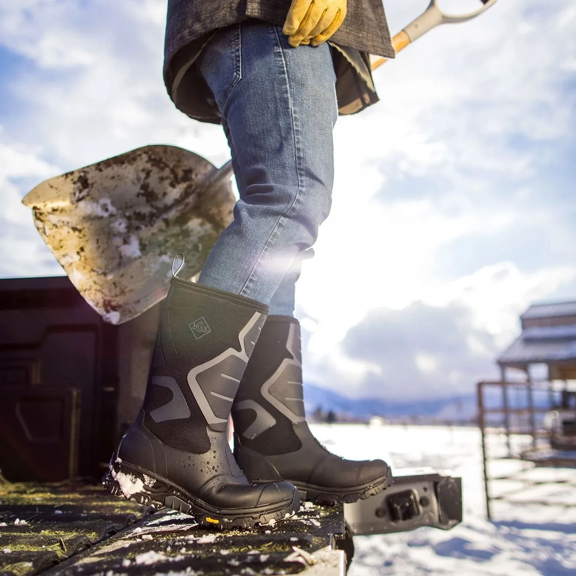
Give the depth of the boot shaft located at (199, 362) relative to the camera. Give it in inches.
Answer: 43.9 in
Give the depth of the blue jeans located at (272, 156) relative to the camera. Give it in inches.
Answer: 45.8 in
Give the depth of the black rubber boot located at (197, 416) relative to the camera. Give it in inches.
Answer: 43.9 in
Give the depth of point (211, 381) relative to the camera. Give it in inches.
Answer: 44.0 in
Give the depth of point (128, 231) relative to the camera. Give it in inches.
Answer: 67.1 in
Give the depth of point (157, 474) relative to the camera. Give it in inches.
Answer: 43.3 in
